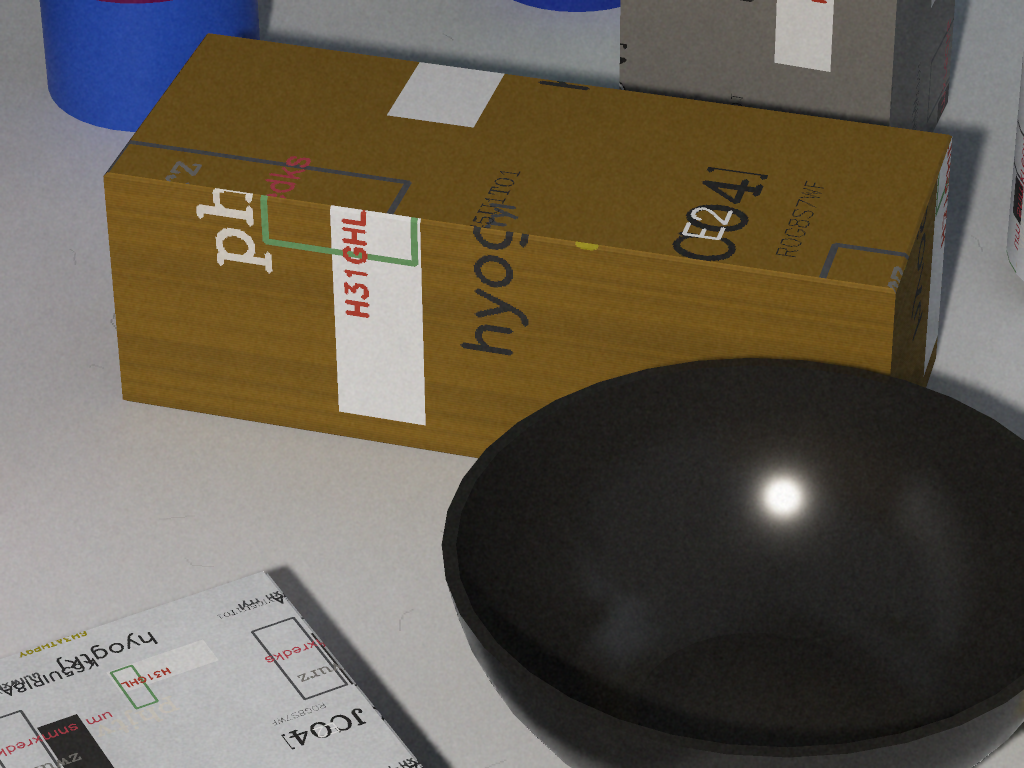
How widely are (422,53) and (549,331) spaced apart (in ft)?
0.681

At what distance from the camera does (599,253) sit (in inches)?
31.32

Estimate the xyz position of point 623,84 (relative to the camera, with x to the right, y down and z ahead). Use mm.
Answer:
(29, -78, 920)

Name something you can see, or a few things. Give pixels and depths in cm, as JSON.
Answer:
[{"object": "box", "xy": [496, 242], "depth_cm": 80.2}]

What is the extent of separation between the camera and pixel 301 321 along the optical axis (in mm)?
830

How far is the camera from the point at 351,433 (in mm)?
845

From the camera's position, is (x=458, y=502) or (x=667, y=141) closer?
(x=458, y=502)

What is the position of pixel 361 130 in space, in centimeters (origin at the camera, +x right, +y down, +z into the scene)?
(-3.6, -6.0, 83.7)

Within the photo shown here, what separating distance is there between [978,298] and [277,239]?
0.620 feet

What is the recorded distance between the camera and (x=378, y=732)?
0.717 meters

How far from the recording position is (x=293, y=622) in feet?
2.448

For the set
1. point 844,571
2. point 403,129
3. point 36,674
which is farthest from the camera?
point 403,129

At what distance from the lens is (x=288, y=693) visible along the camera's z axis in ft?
2.385

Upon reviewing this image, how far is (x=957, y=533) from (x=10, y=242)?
0.923 feet

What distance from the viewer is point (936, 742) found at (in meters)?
0.683

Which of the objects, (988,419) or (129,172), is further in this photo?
(129,172)

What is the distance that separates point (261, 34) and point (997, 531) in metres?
0.331

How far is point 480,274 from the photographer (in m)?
0.808
